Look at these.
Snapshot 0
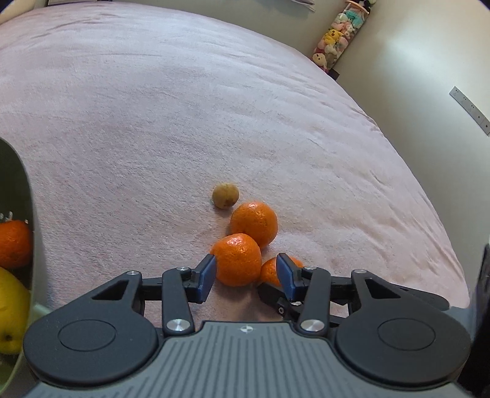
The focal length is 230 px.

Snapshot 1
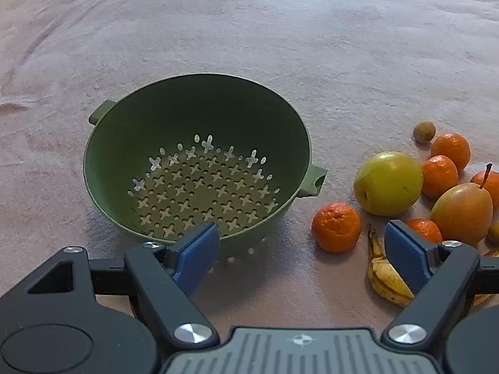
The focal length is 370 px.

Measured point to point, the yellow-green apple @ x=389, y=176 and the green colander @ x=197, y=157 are 7.9 inches apart.
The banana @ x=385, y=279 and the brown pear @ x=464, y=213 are 3.8 inches apart.
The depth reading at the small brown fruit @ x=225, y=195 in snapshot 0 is 9.1 inches.
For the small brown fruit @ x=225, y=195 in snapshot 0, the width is 1.1 inches.
